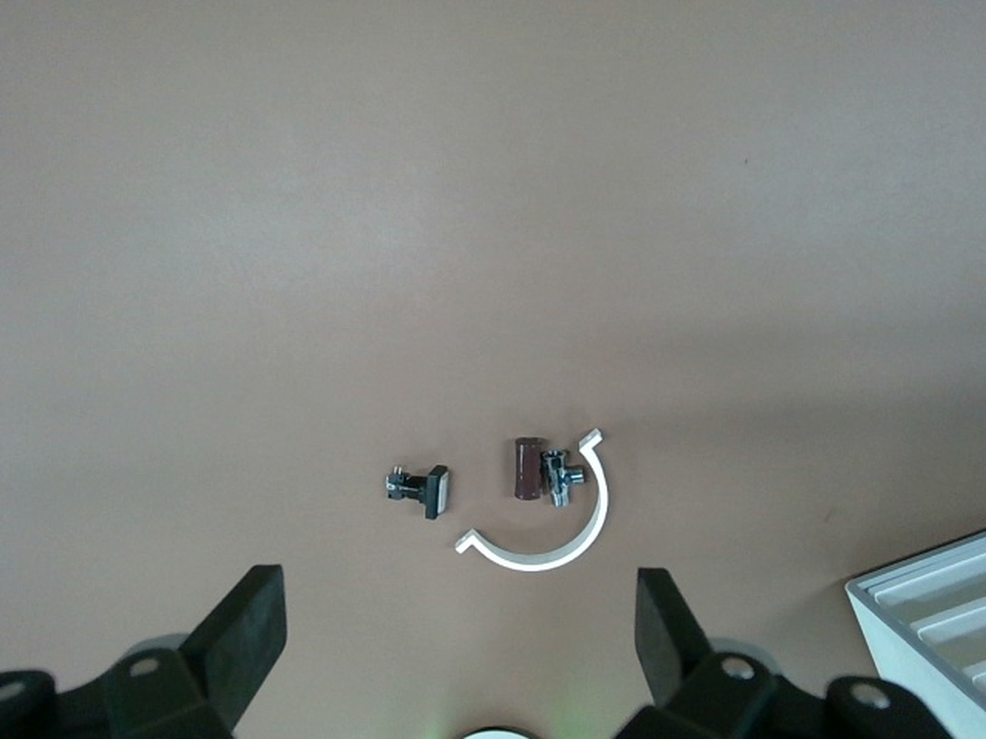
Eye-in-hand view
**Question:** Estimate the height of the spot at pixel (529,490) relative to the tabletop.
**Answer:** ~1.0 inches

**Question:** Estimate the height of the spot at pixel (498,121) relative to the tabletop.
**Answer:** ~0.0 inches

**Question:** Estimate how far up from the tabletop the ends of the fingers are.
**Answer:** ~18.4 inches

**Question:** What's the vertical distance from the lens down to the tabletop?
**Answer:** ~24.3 inches

